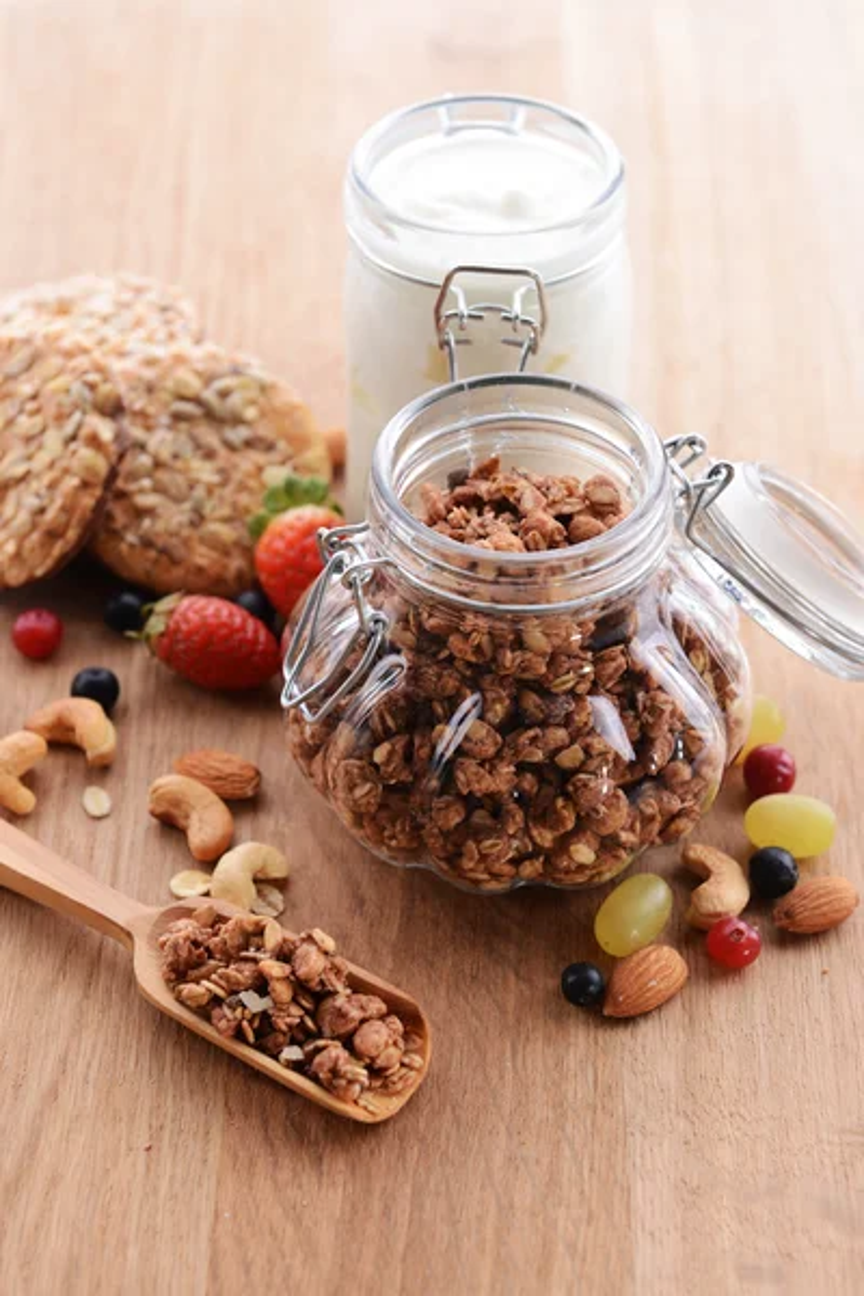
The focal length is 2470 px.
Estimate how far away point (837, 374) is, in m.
0.886
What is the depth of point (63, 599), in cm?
80.1
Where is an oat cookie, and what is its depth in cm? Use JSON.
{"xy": [199, 467], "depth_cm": 79.3}
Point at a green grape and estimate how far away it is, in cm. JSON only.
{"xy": [791, 824], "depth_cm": 70.5}
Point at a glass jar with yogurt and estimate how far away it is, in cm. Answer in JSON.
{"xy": [463, 243], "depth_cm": 72.5}
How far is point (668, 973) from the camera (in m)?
0.673
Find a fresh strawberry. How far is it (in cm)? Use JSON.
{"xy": [292, 538], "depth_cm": 76.6}
